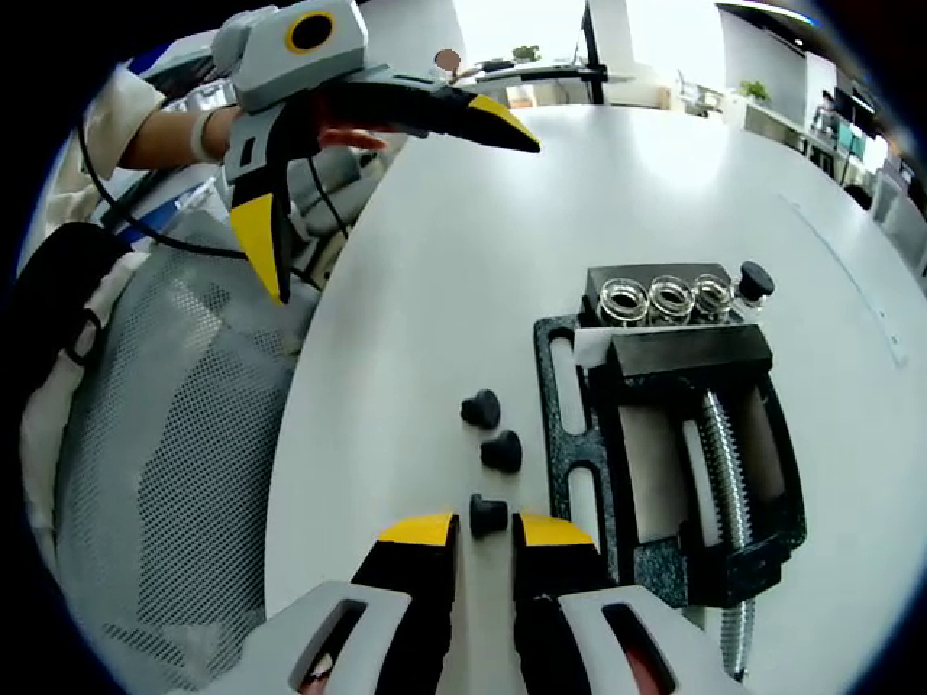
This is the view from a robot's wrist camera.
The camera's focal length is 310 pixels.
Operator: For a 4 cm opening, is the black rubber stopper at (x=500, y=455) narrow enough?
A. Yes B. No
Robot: A. Yes
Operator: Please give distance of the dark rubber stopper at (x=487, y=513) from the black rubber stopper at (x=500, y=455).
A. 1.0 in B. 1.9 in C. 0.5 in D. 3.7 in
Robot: A. 1.0 in
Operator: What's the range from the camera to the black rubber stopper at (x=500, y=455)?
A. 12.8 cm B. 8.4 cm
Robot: A. 12.8 cm
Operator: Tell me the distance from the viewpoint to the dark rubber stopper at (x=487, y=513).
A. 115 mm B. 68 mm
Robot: A. 115 mm
